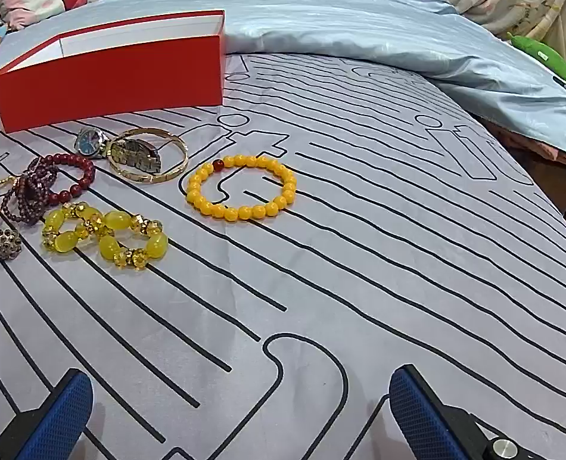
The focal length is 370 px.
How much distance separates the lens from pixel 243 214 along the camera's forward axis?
0.201 m

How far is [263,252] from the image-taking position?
184 millimetres

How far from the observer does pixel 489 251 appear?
19.4 centimetres

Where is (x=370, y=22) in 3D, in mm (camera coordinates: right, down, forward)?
(169, -385, 596)

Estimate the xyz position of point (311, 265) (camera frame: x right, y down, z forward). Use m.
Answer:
(0.014, 0.017, 0.179)

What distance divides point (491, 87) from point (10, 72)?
613mm

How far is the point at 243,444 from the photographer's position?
0.372ft

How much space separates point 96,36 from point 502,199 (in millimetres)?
495

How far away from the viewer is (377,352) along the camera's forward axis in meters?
0.145

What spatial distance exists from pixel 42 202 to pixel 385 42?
0.474 meters

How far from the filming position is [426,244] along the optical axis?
0.637ft

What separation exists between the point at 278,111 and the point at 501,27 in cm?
118.5

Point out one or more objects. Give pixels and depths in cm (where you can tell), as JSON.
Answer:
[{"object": "yellow chunky bracelet", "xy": [105, 232]}, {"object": "watch", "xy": [90, 143], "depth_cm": 24.7}, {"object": "gold bangle", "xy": [151, 152]}, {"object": "orange bead bracelet", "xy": [240, 187]}, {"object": "open red box", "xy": [115, 75], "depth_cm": 28.2}]

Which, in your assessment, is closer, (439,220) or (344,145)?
(439,220)

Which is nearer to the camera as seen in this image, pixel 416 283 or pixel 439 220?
pixel 416 283

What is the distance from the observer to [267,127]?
0.285 metres

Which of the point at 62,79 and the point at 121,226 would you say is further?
the point at 62,79

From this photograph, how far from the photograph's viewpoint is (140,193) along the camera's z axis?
21.6 centimetres
